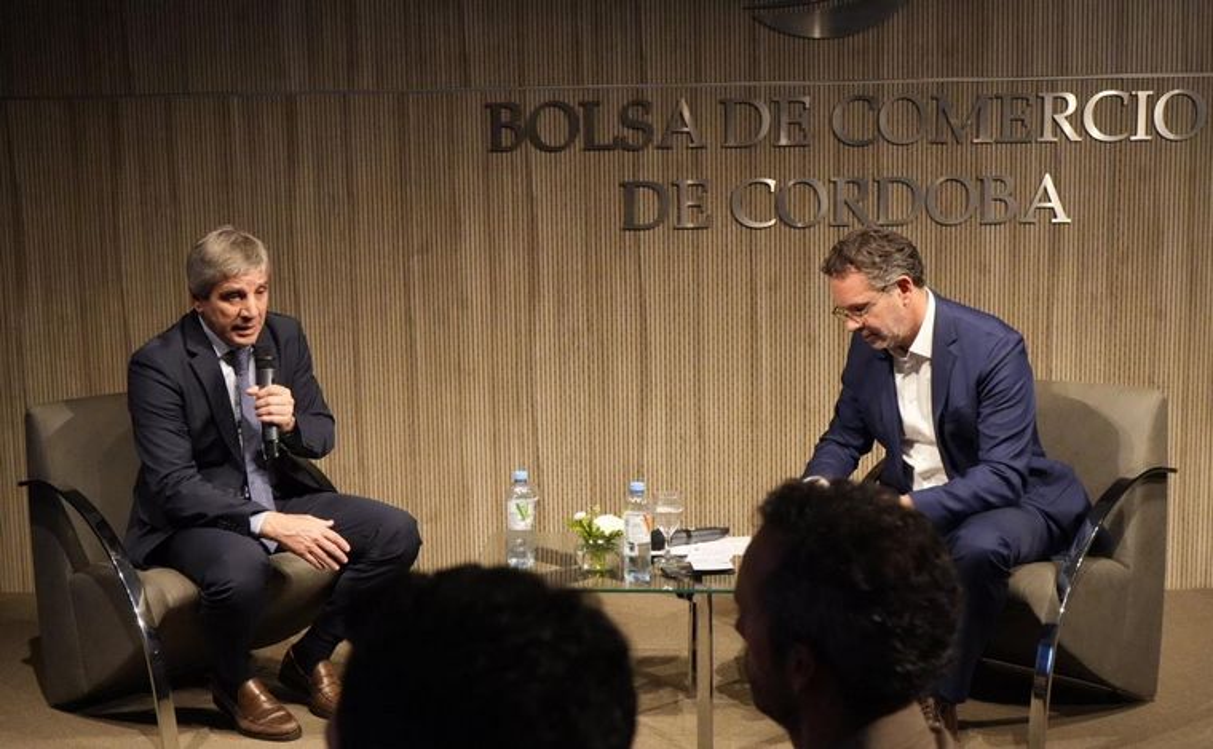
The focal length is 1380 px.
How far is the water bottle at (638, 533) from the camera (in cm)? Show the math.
Edge pixels: (635, 479), (637, 586)
Real size ≈ 27.8 cm
Size in pixels = √((637 - 635)² + (586 - 479)²) = 107 px
Distance = focal length × real size / size in pixels = 1380 × 27.8 / 107 = 358.5 cm
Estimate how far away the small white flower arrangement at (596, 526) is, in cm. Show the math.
Edge pixels: (568, 525), (624, 525)
Real size ≈ 14.8 cm
Size in pixels = 624 - 568 = 56 px
Distance = focal length × real size / size in pixels = 1380 × 14.8 / 56 = 364.7 cm
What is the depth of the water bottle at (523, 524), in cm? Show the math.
Edge pixels: (521, 469), (521, 568)
Real size ≈ 28.0 cm
Size in pixels = 568 - 469 = 99 px
Distance = focal length × real size / size in pixels = 1380 × 28.0 / 99 = 390.3 cm
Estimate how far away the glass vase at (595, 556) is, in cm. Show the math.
Edge pixels: (577, 558), (619, 558)
Real size ≈ 11.2 cm
Size in pixels = 619 - 577 = 42 px
Distance = focal length × real size / size in pixels = 1380 × 11.2 / 42 = 368.0 cm
